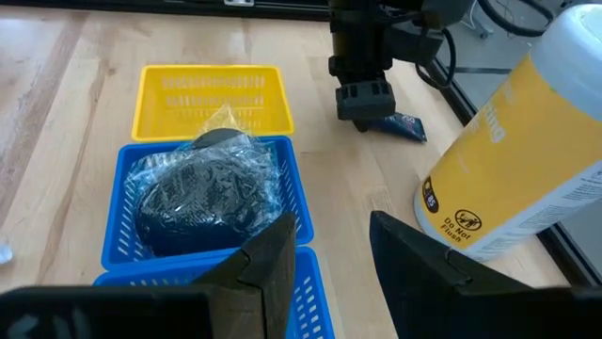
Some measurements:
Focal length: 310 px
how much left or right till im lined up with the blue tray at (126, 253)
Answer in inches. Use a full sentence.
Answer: Centering the tool tip on the blue tray at (126, 253) calls for a sideways translation of 5.7 in left.
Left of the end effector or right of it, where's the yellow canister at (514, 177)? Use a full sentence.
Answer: In the photo, the yellow canister at (514, 177) is found to the right of the gripper.
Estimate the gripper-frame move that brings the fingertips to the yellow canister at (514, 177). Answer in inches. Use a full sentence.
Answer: The TCP reaches the yellow canister at (514, 177) after a tool-frame translation of 5.8 in right, 1.1 in down and 4.5 in forward.
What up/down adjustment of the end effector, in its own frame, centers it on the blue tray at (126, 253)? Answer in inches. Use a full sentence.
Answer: The up/down move of the end effector in its own frame that lines it up with the blue tray at (126, 253) is 3.3 in down.
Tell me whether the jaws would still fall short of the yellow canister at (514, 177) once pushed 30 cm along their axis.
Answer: no
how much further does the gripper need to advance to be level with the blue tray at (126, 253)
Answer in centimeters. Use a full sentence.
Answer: The remaining forward travel before the fingers are even with the blue tray at (126, 253) is 9.7 cm.
